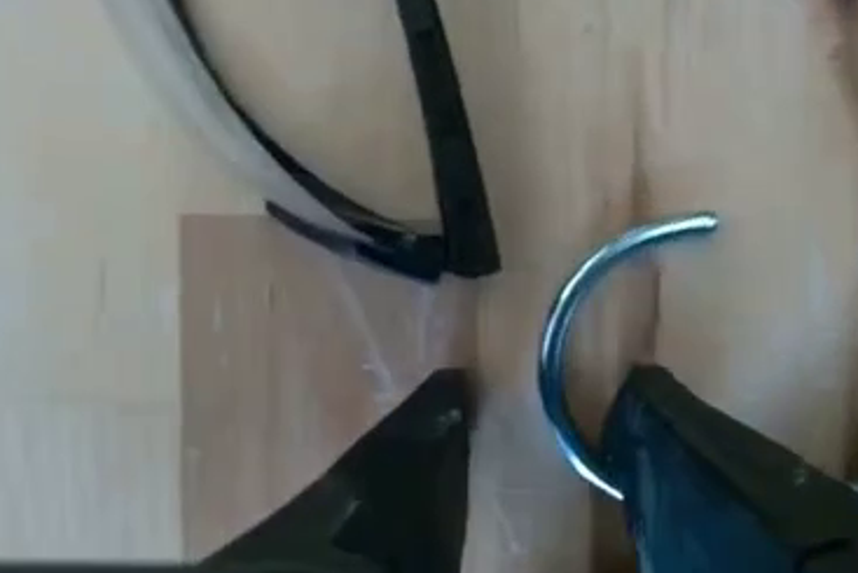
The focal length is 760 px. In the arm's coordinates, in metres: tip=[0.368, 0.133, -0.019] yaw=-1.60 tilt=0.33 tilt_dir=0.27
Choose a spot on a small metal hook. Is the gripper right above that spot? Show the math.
Small metal hook: at (555, 354)
Where the gripper would land: (538, 409)
Gap right in the image ≈ 0.002 m
Gap up in the image ≈ 0.009 m
Image right, in the arm's axes = (cos(yaw), sin(yaw)) = (cos(-1.60), sin(-1.60)) = (-0.029, -1.000)
Image up, in the arm's axes = (-sin(yaw), cos(yaw)) = (1.000, -0.029)
Move = gap right × image right + gap up × image up = 0.002 × (-0.029, -1.000) + 0.009 × (1.000, -0.029) = (0.009, -0.002) m
New position = tip + move = (0.368, 0.133) + (0.009, -0.002) = (0.377, 0.131) m
Distance to move = √(0.009² + (-0.002)²) = 0.009 m
Lined up (within 0.02 m)? 0.009 < 0.02, so yes
